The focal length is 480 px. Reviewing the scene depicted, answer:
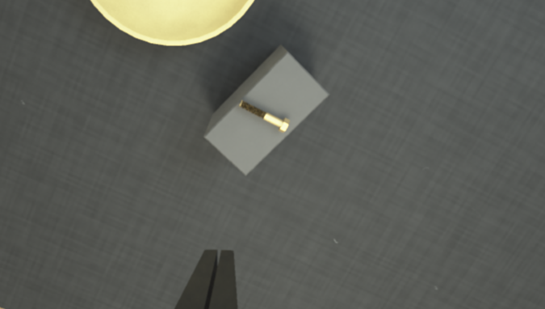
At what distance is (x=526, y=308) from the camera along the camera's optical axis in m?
0.431

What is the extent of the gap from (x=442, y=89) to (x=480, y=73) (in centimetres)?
3.1

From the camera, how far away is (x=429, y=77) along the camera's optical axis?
370mm

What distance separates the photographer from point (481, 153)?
0.389 metres

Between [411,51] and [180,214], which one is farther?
[180,214]

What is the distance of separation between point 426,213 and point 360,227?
56 mm

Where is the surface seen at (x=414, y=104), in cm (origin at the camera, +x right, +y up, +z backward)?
(11.1, 3.9, -37.5)

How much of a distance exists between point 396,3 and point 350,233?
18.7 centimetres

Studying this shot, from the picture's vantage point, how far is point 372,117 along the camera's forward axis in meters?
0.377

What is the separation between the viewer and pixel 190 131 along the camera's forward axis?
374 mm

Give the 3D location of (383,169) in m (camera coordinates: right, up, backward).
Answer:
(0.090, -0.012, -0.389)

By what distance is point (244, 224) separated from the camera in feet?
1.306

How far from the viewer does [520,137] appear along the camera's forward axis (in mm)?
386

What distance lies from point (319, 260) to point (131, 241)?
0.161 meters

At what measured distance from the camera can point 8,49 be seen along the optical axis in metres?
0.351
